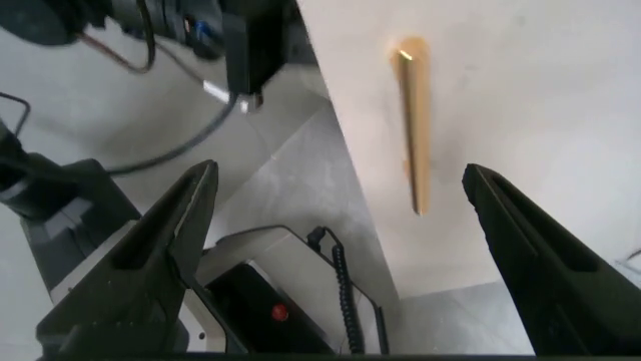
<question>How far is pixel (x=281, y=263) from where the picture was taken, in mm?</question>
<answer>737 mm.</answer>
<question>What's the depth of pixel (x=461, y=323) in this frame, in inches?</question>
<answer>27.4 in.</answer>
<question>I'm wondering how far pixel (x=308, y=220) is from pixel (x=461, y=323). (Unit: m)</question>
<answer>0.443 m.</answer>
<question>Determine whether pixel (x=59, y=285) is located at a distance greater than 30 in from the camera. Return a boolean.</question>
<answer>False</answer>
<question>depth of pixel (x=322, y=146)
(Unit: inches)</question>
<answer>40.6 in.</answer>
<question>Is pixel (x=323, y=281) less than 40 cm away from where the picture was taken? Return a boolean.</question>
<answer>False</answer>
